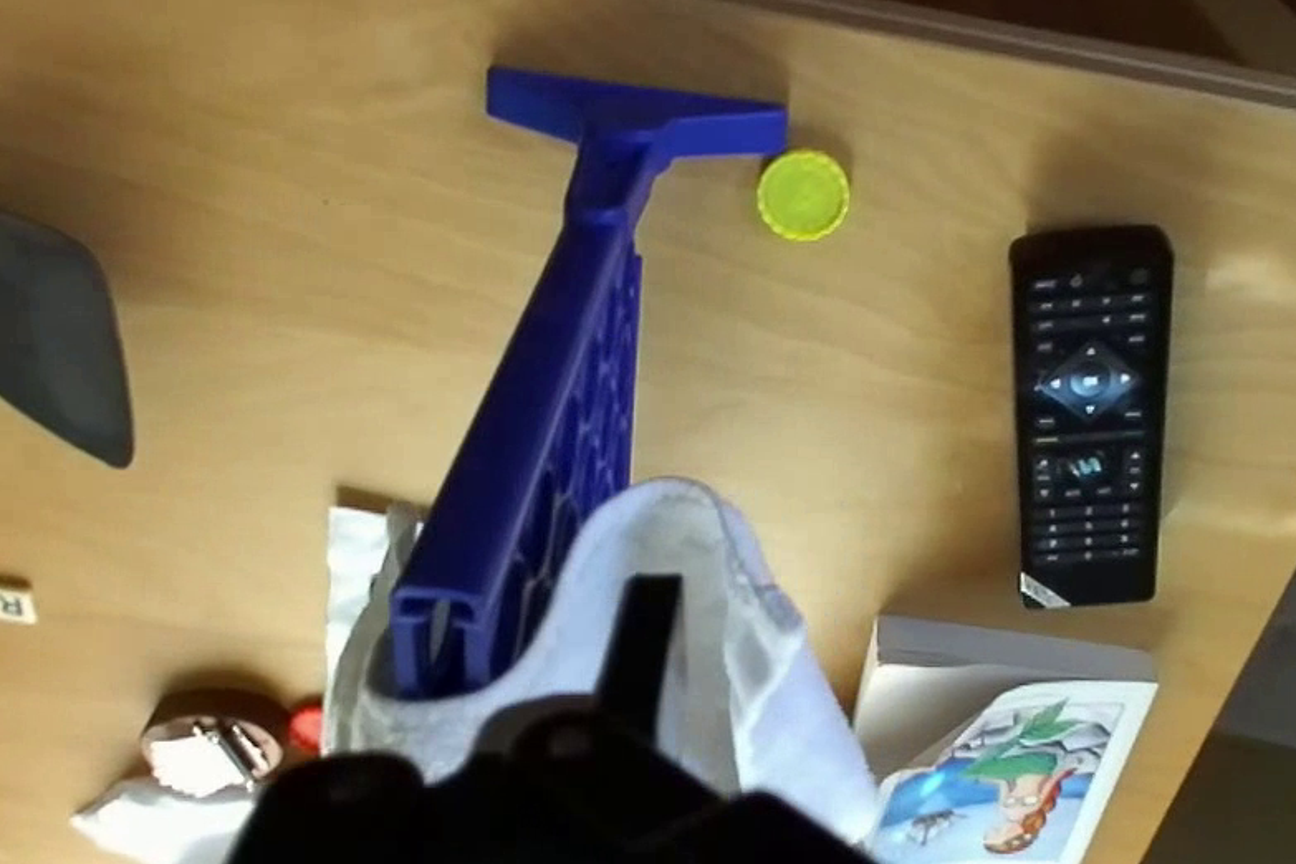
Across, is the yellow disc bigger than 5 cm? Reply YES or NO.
NO.
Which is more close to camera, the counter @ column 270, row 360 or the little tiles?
counter
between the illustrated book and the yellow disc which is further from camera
illustrated book
